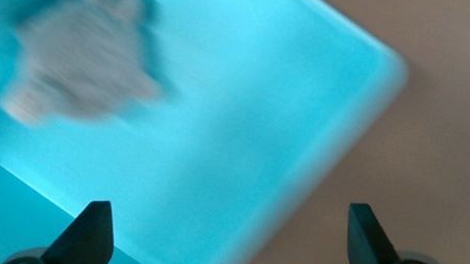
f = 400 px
Q1. Left/right offset of the blue container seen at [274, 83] with respect to the end effector?
A1. Maybe 2.6 centimeters right.

Q2. Lateral offset direction of the plush toy relative to the TCP: left or right?
A2. Should be left.

Q3. would 30 centimeters of forward travel leave the gripper short of the plush toy
(yes/no)
A3. No

Q4. Teleop check — nudging the hand 28 centimeters forward, would it still be short of the blue container? (yes/no)
A4. No

